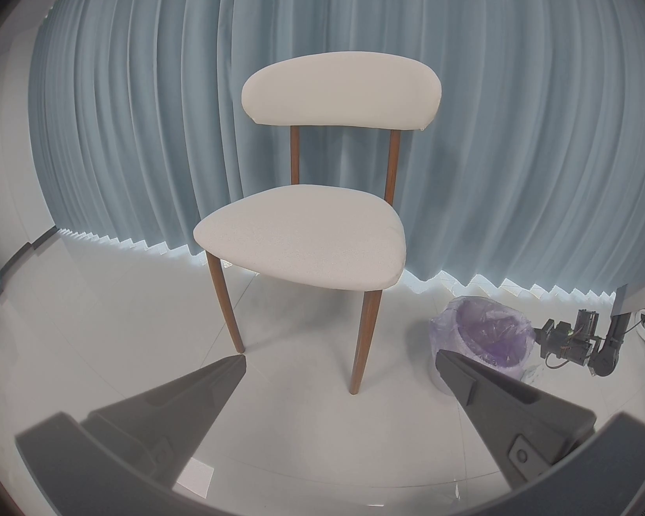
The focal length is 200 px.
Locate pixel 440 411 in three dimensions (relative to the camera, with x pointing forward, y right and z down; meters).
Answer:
(0.438, 0.330, 0.442)

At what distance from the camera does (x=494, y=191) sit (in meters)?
0.569

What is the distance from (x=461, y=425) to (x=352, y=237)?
611 millimetres

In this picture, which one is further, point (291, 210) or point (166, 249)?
point (166, 249)

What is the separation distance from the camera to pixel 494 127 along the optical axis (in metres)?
0.460

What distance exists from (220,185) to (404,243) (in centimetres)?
72.1

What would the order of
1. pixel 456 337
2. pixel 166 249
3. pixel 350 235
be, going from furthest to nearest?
pixel 166 249 → pixel 456 337 → pixel 350 235

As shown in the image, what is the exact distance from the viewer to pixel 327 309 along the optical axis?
75.9 cm

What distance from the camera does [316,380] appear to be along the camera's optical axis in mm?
551

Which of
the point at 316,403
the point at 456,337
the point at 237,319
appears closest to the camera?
the point at 456,337

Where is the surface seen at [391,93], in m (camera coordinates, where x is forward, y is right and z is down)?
(0.338, 0.140, -0.348)

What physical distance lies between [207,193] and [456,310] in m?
0.959

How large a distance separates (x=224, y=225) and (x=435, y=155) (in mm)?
665

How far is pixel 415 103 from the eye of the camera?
0.326m

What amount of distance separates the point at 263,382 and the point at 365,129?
2.807ft

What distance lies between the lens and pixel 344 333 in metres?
0.676

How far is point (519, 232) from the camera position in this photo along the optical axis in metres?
0.634

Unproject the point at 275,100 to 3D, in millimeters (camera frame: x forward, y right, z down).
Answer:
(406, -118, -376)

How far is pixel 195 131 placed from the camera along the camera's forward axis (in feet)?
1.950

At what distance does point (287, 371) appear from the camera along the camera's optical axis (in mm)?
576

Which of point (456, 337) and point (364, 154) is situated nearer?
point (456, 337)

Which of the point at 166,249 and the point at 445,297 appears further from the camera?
the point at 166,249

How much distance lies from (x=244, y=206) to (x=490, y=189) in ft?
2.663
